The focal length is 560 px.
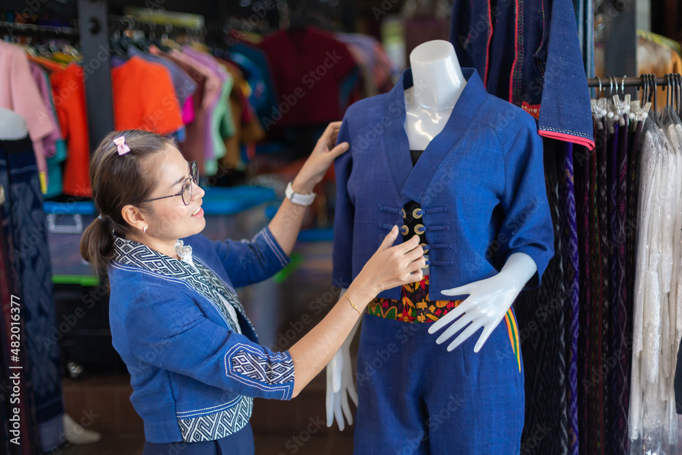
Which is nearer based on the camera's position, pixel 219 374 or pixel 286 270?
pixel 219 374

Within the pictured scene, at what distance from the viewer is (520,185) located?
4.53ft

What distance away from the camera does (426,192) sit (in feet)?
4.41

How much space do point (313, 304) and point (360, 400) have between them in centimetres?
243

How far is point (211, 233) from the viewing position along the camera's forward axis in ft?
9.66

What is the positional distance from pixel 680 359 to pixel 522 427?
493 millimetres

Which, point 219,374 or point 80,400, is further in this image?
point 80,400

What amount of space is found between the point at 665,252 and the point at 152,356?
4.50 feet

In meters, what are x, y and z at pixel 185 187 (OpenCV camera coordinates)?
(-0.37, -0.09, 1.33)

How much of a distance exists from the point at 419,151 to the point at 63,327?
2.31m

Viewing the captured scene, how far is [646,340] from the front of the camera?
1.58 m

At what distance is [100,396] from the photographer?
271 centimetres

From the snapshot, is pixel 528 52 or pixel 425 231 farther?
pixel 528 52

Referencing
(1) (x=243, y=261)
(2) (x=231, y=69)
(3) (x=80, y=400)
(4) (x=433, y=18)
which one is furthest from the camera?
(4) (x=433, y=18)

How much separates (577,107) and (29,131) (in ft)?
7.81

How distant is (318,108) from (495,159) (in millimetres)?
3008

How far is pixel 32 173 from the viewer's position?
2174 mm

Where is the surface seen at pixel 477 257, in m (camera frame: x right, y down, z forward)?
(0.33, 0.07, 1.34)

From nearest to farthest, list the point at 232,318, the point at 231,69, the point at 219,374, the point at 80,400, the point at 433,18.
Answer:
the point at 219,374, the point at 232,318, the point at 80,400, the point at 231,69, the point at 433,18

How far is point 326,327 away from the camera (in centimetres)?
128

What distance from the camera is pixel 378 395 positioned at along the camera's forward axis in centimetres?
141

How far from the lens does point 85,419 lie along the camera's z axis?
2.72m

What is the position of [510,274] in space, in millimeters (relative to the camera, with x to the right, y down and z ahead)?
(391, 109, 1299)
